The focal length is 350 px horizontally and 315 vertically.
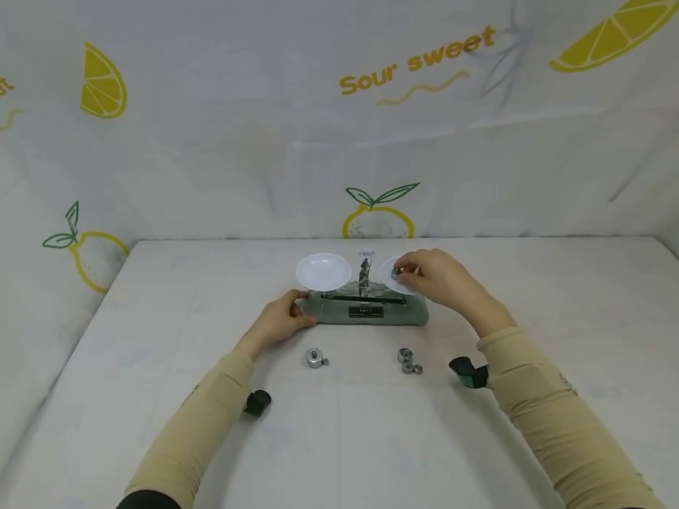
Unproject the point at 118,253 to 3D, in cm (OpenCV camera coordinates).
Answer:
(-47.4, -0.1, 69.1)

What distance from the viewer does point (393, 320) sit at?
1.888 feet

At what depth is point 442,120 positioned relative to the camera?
1.606 ft

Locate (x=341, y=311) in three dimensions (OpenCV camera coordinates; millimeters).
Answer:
(1, 101, 573)

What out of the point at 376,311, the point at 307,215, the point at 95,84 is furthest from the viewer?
the point at 307,215

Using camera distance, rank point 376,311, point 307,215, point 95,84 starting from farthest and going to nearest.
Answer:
point 307,215 > point 376,311 > point 95,84

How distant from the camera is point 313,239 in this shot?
730mm

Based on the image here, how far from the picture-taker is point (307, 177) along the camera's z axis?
57.0cm

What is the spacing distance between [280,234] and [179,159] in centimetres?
26.1

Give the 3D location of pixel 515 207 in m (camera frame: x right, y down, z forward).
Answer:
(0.283, -0.087, 0.640)

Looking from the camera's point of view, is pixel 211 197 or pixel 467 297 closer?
pixel 467 297

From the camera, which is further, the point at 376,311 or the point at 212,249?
the point at 212,249

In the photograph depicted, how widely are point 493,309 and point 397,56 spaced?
337 millimetres

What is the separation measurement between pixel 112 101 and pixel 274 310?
0.40 metres

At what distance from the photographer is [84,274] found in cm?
59.0

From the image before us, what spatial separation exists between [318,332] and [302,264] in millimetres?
129

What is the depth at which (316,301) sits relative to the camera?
23.34 inches

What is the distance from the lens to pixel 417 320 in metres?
0.58

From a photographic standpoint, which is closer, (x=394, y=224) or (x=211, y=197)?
(x=211, y=197)

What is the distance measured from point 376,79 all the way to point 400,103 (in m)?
0.05

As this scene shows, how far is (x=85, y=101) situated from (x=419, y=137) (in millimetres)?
471

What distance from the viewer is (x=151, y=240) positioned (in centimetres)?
72.7

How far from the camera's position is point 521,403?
1.287 feet
